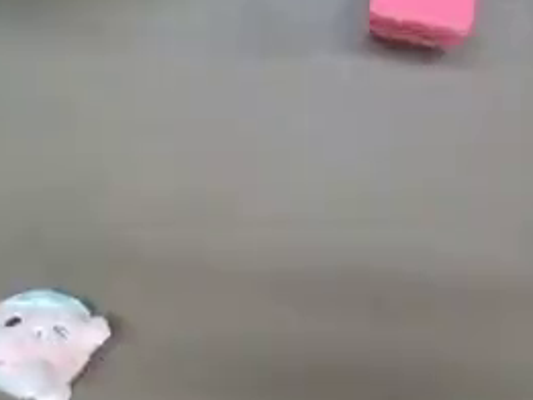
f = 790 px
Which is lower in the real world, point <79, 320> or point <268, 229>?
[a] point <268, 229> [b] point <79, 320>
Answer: [a] point <268, 229>
